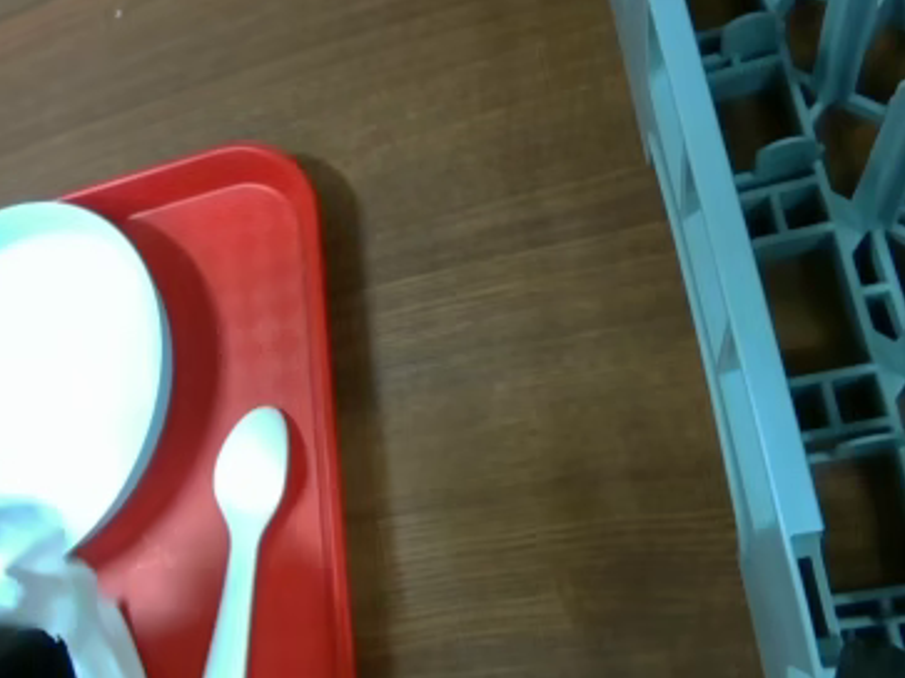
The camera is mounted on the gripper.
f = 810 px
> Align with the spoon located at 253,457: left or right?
Left.
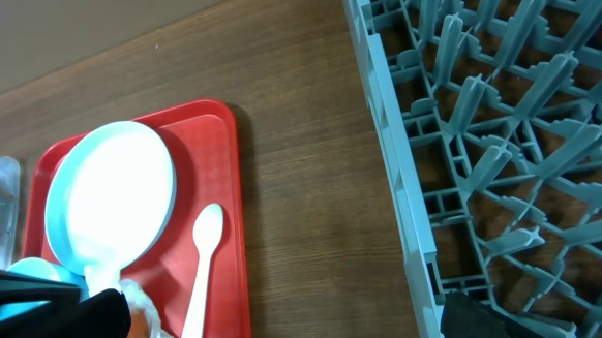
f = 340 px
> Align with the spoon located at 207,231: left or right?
Left.
